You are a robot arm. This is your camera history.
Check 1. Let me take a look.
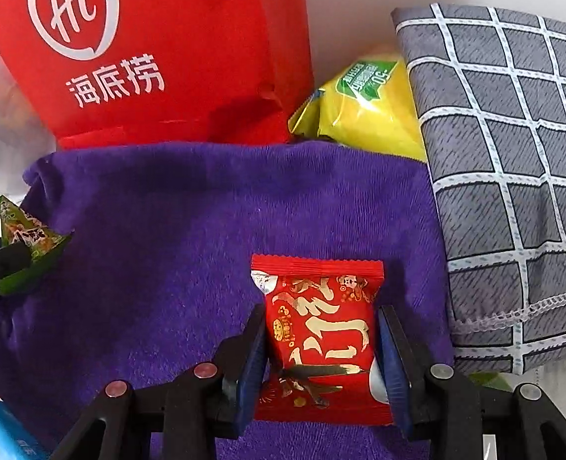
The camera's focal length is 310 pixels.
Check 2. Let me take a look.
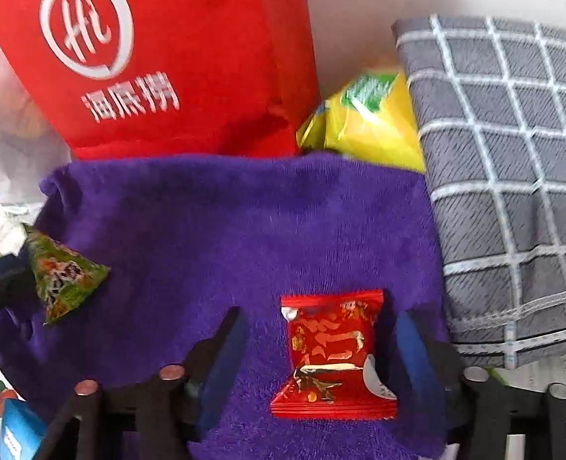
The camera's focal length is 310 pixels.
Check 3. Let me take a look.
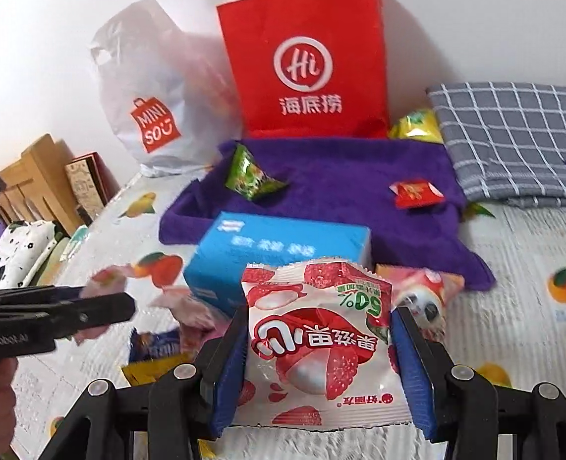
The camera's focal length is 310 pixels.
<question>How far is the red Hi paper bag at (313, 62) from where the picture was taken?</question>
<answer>The distance between the camera and the red Hi paper bag at (313, 62) comes out to 378 mm.</answer>
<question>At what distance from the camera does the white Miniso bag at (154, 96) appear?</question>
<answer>Relative to the camera, the white Miniso bag at (154, 96) sits at a depth of 432 mm.</answer>
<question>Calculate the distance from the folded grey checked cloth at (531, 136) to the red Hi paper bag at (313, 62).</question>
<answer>Straight-line distance, the folded grey checked cloth at (531, 136) to the red Hi paper bag at (313, 62): 348 mm.</answer>
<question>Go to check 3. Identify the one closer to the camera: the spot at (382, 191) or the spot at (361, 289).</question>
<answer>The nearer to the camera, of the spot at (382, 191) and the spot at (361, 289), is the spot at (361, 289).</answer>
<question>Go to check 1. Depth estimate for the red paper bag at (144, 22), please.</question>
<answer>The camera is separated from the red paper bag at (144, 22) by 121 mm.</answer>
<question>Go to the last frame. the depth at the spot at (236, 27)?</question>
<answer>The camera is separated from the spot at (236, 27) by 370 mm.</answer>
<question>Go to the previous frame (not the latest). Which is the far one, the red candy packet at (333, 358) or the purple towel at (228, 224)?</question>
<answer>Of the red candy packet at (333, 358) and the purple towel at (228, 224), the one with the larger depth is the purple towel.</answer>
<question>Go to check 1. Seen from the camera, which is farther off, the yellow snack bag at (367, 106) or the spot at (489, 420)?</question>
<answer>Of the yellow snack bag at (367, 106) and the spot at (489, 420), the one farther from the camera is the yellow snack bag at (367, 106).</answer>
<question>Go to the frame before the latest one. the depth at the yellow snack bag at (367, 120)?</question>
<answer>Judging by eye, the yellow snack bag at (367, 120) is 179 mm from the camera.</answer>
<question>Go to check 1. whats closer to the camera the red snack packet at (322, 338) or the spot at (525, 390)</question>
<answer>Between the red snack packet at (322, 338) and the spot at (525, 390), the lens is nearest to the spot at (525, 390).</answer>
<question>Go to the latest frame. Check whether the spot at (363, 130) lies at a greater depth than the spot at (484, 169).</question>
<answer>Yes.</answer>
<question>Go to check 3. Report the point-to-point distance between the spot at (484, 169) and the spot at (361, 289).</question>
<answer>The estimated distance from the spot at (361, 289) to the spot at (484, 169) is 315 mm.</answer>
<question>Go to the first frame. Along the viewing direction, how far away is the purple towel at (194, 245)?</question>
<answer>Seen from the camera, the purple towel at (194, 245) lies at a depth of 186 mm.</answer>
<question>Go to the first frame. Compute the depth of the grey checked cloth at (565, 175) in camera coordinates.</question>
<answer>The depth at the grey checked cloth at (565, 175) is 118 mm.</answer>
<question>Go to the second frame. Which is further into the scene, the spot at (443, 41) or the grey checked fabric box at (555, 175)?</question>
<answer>Of the spot at (443, 41) and the grey checked fabric box at (555, 175), the camera is farther from the spot at (443, 41).</answer>
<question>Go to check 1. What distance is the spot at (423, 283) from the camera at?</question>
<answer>The spot at (423, 283) appears at a camera distance of 119 mm.</answer>
